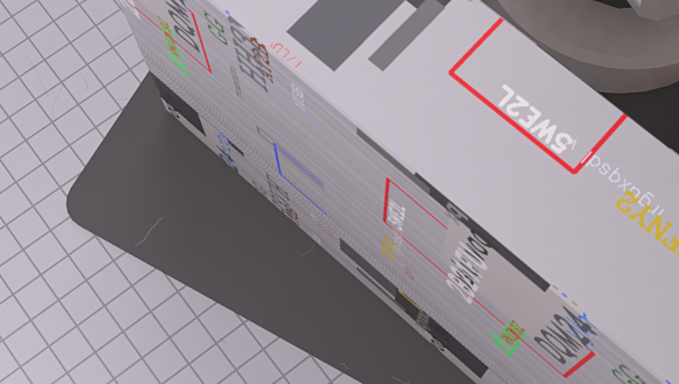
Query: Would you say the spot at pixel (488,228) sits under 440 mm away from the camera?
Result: yes
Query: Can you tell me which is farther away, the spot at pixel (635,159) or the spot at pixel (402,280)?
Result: the spot at pixel (402,280)
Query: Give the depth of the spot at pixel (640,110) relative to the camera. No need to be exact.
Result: 514 mm
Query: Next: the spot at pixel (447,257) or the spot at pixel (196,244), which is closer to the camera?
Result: the spot at pixel (447,257)
